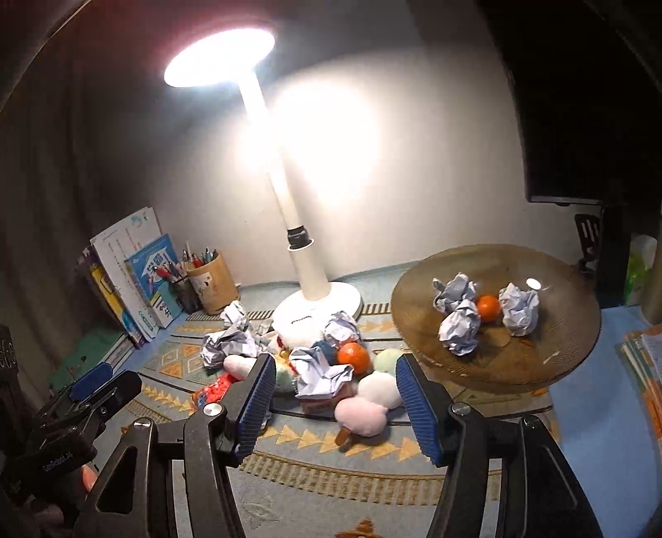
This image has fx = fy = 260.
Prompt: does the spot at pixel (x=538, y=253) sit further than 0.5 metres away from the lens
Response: No.

